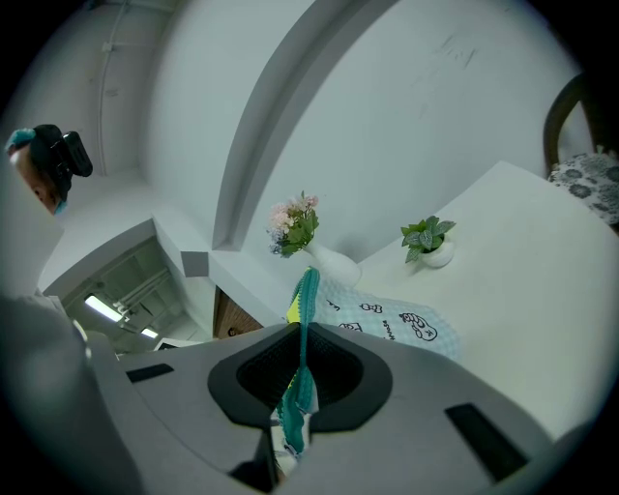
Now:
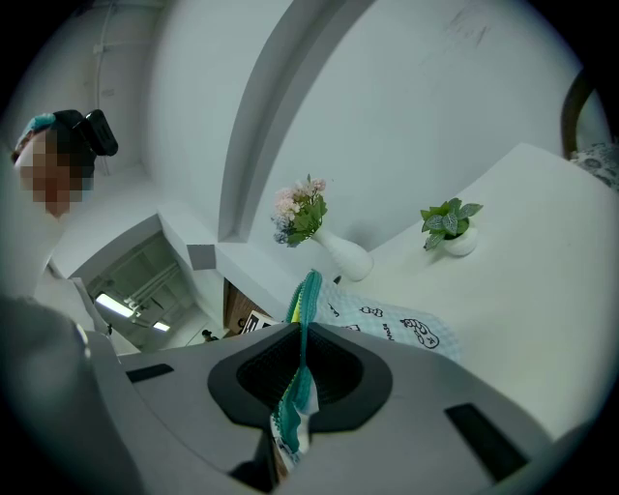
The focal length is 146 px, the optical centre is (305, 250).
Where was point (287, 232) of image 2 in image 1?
[281, 244]
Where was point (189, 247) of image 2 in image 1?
[182, 254]
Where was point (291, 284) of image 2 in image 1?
[284, 294]
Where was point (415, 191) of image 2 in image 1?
[401, 207]
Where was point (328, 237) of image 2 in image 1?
[319, 249]
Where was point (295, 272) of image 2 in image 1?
[287, 282]
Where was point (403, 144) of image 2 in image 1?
[391, 163]
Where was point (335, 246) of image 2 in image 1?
[325, 257]
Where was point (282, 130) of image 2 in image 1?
[279, 145]
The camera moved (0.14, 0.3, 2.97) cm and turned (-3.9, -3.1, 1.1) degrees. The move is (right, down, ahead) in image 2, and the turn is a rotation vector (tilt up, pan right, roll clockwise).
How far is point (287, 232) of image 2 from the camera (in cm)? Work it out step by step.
Same point in image 1: (281, 244)
Lens distortion: small
With the camera's turn undone = (281, 244) rotated by (3.9, 3.1, -1.1) degrees = (289, 234)
Disparity in x = 289 − 287 = 2 px, too small to triangulate
Depth ≈ 37.4 cm
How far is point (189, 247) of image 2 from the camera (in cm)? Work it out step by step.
Same point in image 1: (182, 254)
Lens distortion: too large to triangulate
Depth ≈ 87.0 cm
